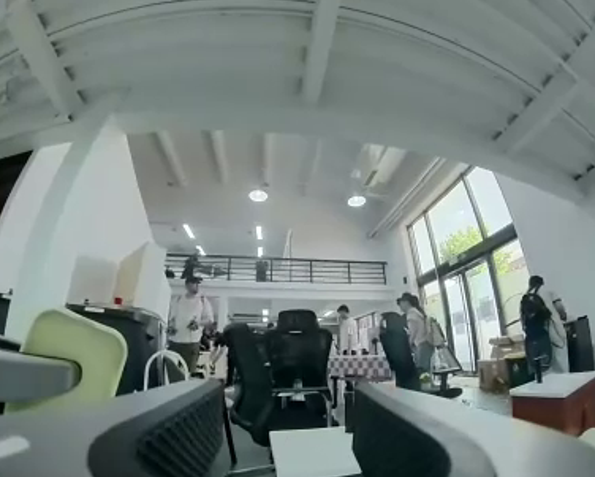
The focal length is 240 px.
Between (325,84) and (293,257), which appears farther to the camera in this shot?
(293,257)

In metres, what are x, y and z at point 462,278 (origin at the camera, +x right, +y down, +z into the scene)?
(3.694, 0.807, 4.679)

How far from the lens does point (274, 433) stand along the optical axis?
80.8 cm

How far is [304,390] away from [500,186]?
15.265 ft

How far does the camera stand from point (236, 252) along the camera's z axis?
6.672m

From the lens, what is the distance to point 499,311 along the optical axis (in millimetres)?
3572

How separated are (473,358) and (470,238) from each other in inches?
100.26

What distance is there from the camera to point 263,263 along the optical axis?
21.617 feet

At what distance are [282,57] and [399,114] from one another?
0.946 meters

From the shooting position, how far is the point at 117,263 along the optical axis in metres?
2.653

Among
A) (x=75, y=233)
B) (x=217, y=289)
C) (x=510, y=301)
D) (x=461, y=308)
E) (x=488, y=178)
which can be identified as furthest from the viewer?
(x=217, y=289)

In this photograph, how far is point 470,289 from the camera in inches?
175.08

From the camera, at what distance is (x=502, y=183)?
346.9 centimetres

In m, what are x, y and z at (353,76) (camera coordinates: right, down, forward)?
(0.393, -1.131, 1.505)

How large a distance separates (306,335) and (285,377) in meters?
0.360

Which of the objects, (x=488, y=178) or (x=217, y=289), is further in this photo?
(x=217, y=289)

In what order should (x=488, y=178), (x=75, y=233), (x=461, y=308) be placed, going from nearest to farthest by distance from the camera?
(x=75, y=233), (x=488, y=178), (x=461, y=308)

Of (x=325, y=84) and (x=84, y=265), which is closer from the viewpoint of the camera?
(x=325, y=84)

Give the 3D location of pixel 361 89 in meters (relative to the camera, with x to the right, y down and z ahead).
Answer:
(0.464, -1.085, 1.586)

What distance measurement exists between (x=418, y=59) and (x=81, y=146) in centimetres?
228.6

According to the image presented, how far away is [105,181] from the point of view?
7.496ft

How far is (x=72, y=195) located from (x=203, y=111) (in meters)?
0.980

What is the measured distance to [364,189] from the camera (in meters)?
6.727
